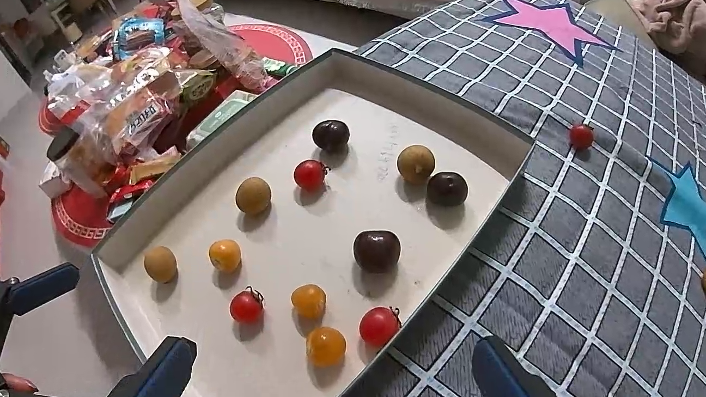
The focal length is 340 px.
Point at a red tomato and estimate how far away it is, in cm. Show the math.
Location: (379, 323)
Edge pixels: (364, 341), (395, 309)
Size in pixels = sqrt((395 - 364)^2 + (341 - 309)^2) = 45 px
Physical size: about 2.5 cm
Distance from the camera = focal length * physical size / size in pixels = 340 * 2.5 / 45 = 18.9 cm
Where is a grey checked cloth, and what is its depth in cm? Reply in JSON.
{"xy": [576, 274], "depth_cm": 18.8}
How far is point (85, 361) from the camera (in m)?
0.744
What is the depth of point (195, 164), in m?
0.258
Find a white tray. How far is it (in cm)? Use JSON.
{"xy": [252, 395], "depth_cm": 18.9}
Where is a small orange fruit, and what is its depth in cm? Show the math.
Location: (325, 343)
Edge pixels: (306, 346), (345, 346)
Size in pixels = 345 - 306 = 39 px
Physical size: about 2.2 cm
Distance from the camera = focal length * physical size / size in pixels = 340 * 2.2 / 39 = 19.2 cm
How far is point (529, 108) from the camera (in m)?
0.254
